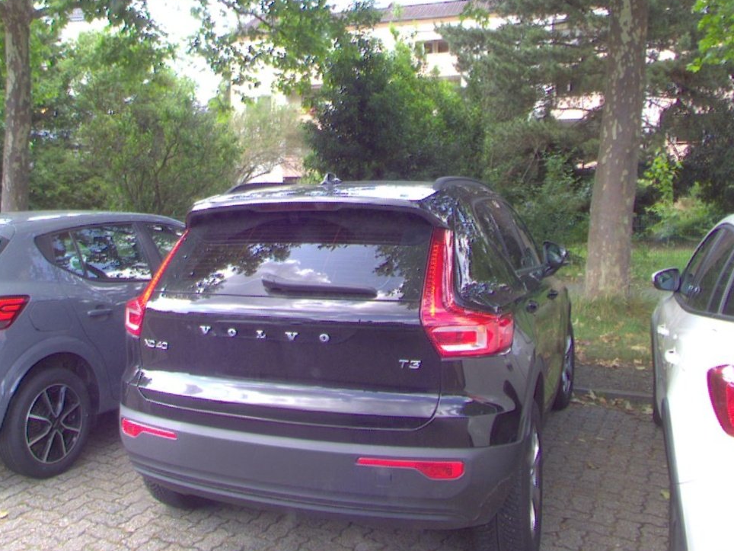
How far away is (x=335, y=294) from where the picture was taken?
2.80 meters

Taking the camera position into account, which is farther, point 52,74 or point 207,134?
point 52,74

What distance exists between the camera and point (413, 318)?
2773mm

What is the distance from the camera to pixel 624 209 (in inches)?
353

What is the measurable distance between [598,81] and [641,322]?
1559 centimetres

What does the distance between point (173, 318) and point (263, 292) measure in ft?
1.49

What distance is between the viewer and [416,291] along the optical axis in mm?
2856

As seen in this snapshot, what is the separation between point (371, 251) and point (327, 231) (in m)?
0.26

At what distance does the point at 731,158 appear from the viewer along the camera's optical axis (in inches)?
968

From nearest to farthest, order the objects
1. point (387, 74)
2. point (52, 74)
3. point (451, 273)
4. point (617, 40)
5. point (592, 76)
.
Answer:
1. point (451, 273)
2. point (617, 40)
3. point (387, 74)
4. point (592, 76)
5. point (52, 74)

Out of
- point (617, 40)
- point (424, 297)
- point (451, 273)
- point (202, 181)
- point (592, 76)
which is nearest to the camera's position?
point (424, 297)

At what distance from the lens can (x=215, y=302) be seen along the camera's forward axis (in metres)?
2.94

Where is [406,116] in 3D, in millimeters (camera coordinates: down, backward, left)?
(-3162, -15664, -799)

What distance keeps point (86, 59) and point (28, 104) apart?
15.3ft

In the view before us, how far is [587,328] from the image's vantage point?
8.37 metres

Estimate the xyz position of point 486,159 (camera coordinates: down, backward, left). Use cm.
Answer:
(-234, -1606, -245)

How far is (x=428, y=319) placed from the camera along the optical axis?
2779 mm

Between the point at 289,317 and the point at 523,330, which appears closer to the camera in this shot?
the point at 289,317

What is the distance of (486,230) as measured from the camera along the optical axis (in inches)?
140

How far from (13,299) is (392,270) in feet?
7.24

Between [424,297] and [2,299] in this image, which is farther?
[2,299]

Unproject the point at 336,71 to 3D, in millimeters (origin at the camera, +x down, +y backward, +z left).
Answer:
(-4124, -15577, 657)

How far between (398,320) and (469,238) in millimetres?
670
